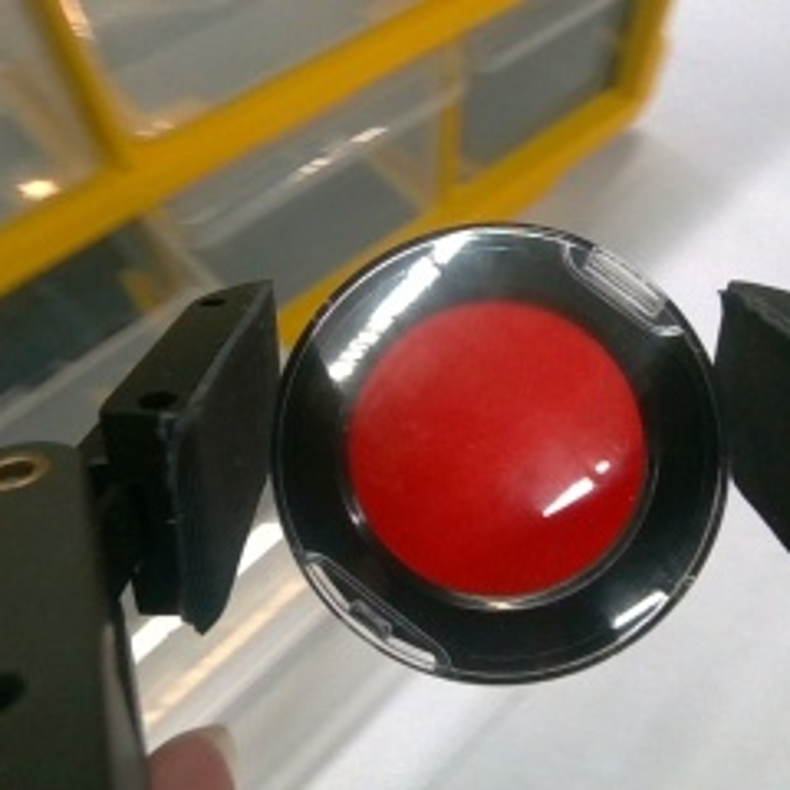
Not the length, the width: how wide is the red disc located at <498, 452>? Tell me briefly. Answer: It measures about 3.7 centimetres.
